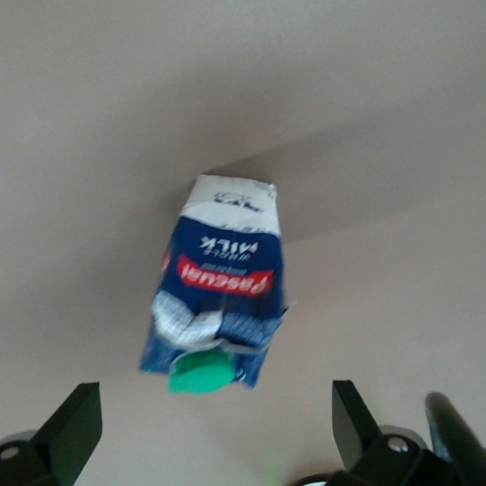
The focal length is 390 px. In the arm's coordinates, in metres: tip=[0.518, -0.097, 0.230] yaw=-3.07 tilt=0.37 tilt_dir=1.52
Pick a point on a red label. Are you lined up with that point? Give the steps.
Red label: at (254, 284)
Where the gripper would land: (222, 334)
Gap right in the image ~ 0.015 m
Gap up in the image ~ 0.007 m
Image right, in the arm's axes = (cos(yaw), sin(yaw)) = (cos(-3.07), sin(-3.07)) = (-0.997, -0.072)
Image up, in the arm's axes = (-sin(yaw), cos(yaw)) = (0.072, -0.997)
Move = gap right * image right + gap up * image up = 0.015 * (-0.997, -0.072) + 0.007 * (0.072, -0.997) = (-0.014, -0.008) m
New position = tip + move = (0.518, -0.097) + (-0.014, -0.008) = (0.504, -0.105) m
Length of the move = sqrt((-0.014)**2 + (-0.008)**2) = 0.016 m
Lined up (within 0.02 m)? 0.016 < 0.02, so yes
